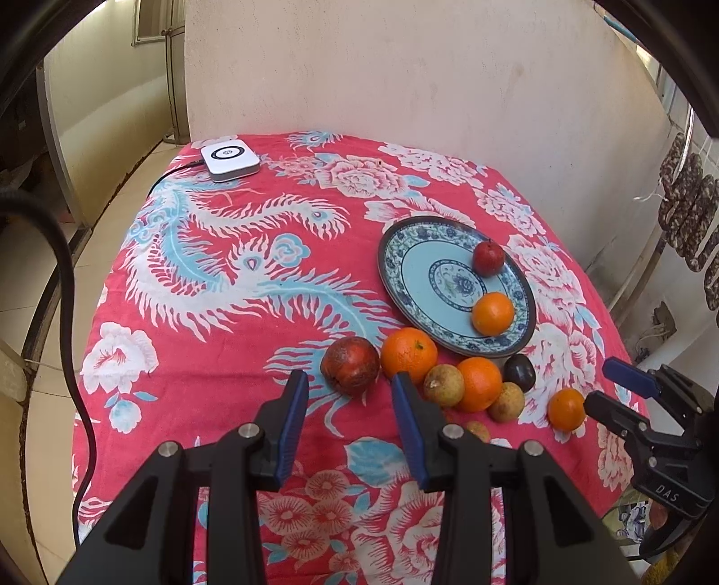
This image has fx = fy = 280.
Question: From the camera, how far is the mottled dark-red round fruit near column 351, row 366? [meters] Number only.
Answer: 0.136

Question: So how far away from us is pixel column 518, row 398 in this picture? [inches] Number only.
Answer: 5.6

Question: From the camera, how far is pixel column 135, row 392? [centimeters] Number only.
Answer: 12.8

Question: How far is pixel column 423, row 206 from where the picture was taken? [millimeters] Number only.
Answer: 290

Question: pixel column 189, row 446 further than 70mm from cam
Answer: Yes

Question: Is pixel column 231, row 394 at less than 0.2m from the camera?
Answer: Yes

